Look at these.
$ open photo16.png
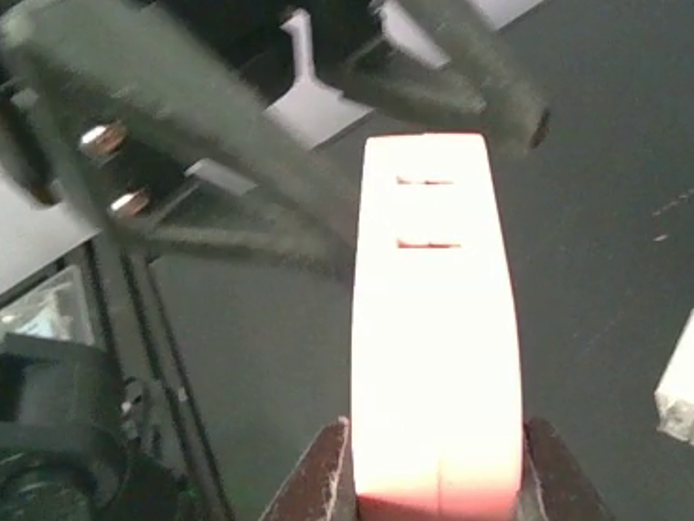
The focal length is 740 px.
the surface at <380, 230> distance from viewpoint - 9 centimetres
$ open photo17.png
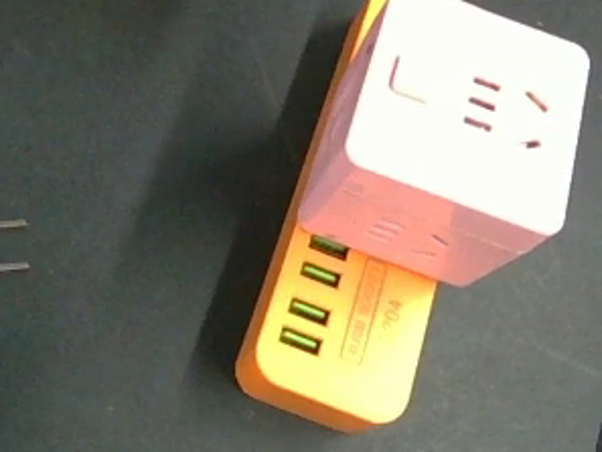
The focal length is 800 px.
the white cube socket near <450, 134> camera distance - 21 centimetres
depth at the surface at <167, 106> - 29 centimetres
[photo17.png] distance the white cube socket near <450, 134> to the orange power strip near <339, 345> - 8 centimetres
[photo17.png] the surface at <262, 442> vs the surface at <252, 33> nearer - the surface at <262, 442>
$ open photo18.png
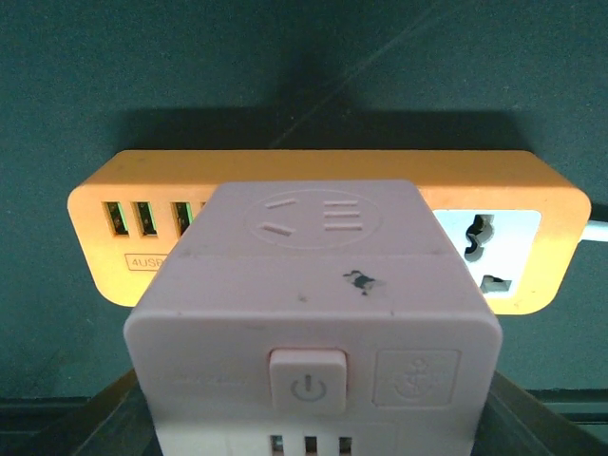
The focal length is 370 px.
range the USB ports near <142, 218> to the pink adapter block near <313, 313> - 9 centimetres
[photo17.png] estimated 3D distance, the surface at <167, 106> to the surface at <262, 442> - 12 centimetres
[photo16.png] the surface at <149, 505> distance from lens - 43 centimetres
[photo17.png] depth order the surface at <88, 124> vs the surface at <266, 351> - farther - the surface at <88, 124>
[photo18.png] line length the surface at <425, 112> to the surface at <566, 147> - 5 centimetres
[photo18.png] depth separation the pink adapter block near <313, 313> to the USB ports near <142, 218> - 7 centimetres
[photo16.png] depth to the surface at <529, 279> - 47 centimetres
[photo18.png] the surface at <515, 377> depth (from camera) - 19 centimetres
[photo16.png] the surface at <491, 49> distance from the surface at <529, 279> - 33 centimetres
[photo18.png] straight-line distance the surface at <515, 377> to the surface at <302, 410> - 18 centimetres
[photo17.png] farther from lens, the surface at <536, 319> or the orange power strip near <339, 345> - the surface at <536, 319>
